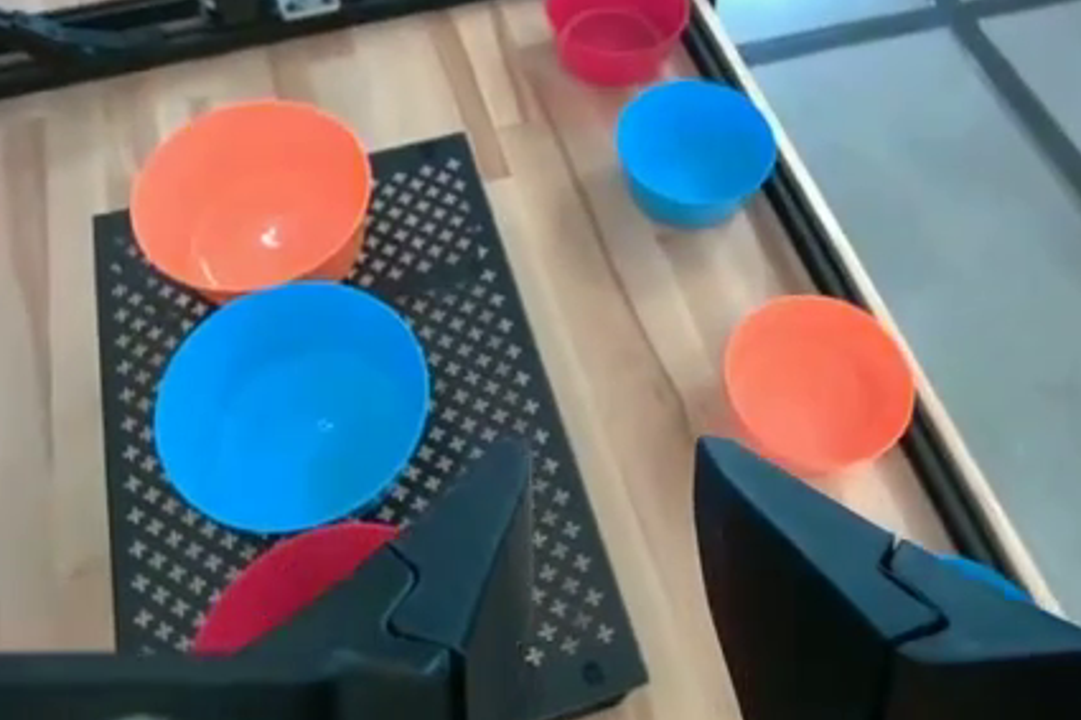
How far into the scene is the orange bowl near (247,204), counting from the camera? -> around 46.1 cm
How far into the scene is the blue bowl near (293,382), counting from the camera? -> around 39.9 cm
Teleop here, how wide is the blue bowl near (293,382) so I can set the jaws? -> around 11.9 cm
